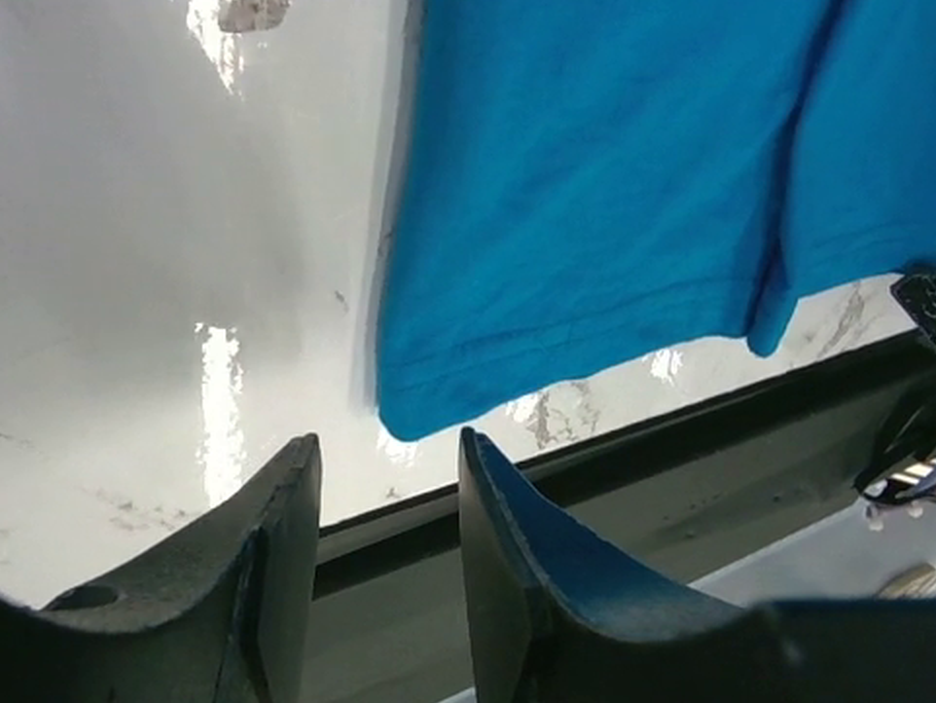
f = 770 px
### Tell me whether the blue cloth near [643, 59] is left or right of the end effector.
Right

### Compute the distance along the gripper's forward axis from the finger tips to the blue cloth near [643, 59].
65 mm

